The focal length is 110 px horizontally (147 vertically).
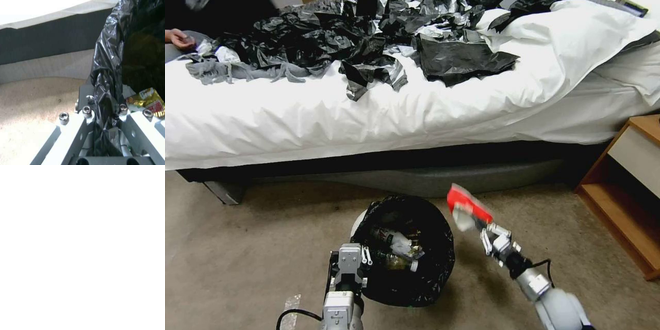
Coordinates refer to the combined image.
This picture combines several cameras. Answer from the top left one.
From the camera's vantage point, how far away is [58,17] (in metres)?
0.391

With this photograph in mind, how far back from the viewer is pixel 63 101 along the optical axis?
2.003ft

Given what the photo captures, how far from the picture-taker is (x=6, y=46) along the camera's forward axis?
0.457 meters

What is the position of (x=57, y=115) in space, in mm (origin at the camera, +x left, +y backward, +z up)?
(126, -563, -124)

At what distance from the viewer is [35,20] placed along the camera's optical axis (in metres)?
0.381

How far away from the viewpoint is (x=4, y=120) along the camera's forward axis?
0.590m

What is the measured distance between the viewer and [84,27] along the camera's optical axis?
433mm

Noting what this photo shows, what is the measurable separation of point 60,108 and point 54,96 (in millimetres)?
85

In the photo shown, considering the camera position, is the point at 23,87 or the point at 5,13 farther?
the point at 23,87

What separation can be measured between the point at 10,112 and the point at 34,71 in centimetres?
22.6

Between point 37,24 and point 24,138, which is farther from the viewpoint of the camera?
point 24,138

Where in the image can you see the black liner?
[107,75]

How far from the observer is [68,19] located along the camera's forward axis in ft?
1.332

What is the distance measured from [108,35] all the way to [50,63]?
0.584 meters

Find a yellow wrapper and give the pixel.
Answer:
[150, 102]

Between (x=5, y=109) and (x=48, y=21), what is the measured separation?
1.601ft

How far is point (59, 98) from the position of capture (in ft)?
2.045

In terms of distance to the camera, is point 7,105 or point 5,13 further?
point 7,105

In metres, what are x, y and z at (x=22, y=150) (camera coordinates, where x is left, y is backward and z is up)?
(0.267, -0.488, -0.225)
